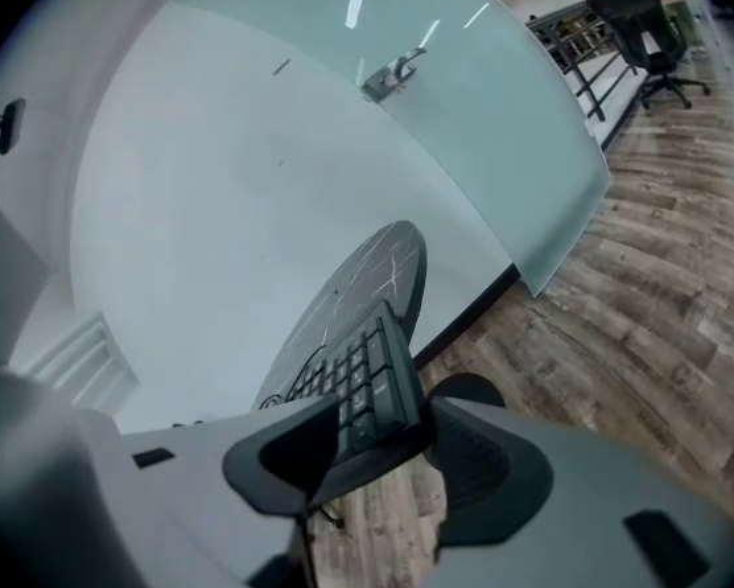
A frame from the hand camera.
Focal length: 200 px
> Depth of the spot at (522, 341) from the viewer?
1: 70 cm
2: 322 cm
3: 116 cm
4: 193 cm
1
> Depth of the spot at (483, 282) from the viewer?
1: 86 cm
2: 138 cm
1
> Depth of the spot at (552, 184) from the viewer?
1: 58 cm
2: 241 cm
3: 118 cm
1
